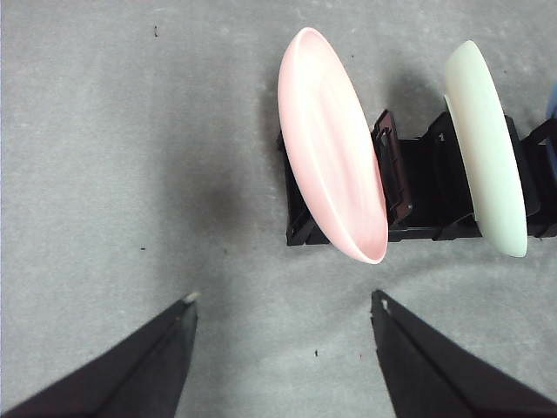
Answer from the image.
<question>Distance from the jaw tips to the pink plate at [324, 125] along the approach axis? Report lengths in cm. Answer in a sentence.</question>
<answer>The approach depth from the fingertips to the pink plate at [324, 125] is about 25.2 cm.</answer>
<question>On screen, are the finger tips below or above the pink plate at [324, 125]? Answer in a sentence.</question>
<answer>In the picture, the finger tips are below the pink plate at [324, 125].</answer>
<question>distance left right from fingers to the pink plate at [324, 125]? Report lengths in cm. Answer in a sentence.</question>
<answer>The lateral shift required before the jaws line up with the pink plate at [324, 125] is 3.4 cm to the right.</answer>
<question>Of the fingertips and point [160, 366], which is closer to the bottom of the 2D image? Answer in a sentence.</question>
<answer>Point [160, 366] is nearer the bottom of the 2D image than the fingertips.</answer>
